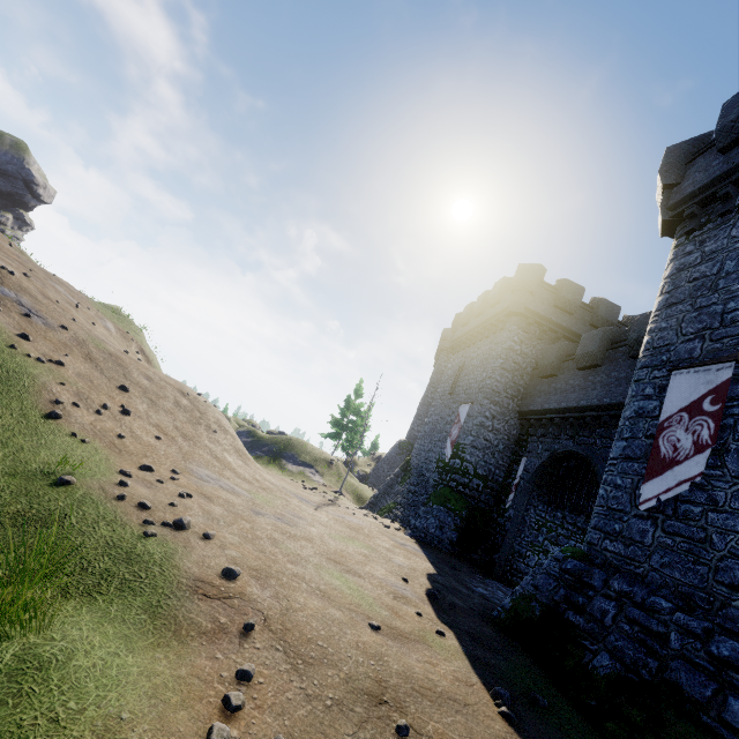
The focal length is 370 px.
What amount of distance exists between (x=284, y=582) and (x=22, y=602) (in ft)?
12.0

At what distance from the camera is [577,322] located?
22.5 meters

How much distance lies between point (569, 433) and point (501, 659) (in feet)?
38.4

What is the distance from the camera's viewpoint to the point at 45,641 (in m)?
3.63

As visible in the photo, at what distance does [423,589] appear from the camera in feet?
33.0

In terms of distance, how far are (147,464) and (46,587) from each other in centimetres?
487

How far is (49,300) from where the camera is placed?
51.8 ft

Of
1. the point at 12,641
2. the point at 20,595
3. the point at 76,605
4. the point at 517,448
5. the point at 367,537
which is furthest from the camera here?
the point at 517,448

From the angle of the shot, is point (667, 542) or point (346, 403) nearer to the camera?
point (667, 542)

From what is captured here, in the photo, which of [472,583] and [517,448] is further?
[517,448]

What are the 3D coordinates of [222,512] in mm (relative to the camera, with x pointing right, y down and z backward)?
(-3505, 3395, -8797)

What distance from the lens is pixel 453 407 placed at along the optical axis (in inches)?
1003

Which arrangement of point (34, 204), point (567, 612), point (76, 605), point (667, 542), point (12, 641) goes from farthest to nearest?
point (34, 204) > point (567, 612) > point (667, 542) > point (76, 605) > point (12, 641)

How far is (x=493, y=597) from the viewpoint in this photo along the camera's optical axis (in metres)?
13.3

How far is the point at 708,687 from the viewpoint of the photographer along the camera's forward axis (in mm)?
6012

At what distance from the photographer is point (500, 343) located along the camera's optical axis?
22.7 meters

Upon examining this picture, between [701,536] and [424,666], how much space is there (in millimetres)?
6366

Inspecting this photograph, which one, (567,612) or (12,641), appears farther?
(567,612)

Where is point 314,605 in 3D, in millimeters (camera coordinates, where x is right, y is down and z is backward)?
(-921, 3964, -6203)

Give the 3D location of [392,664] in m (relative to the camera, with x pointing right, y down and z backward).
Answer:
(0.33, 4.39, -5.50)

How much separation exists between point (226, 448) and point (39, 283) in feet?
40.0

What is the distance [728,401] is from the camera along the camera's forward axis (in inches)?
329

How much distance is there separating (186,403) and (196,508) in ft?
28.5
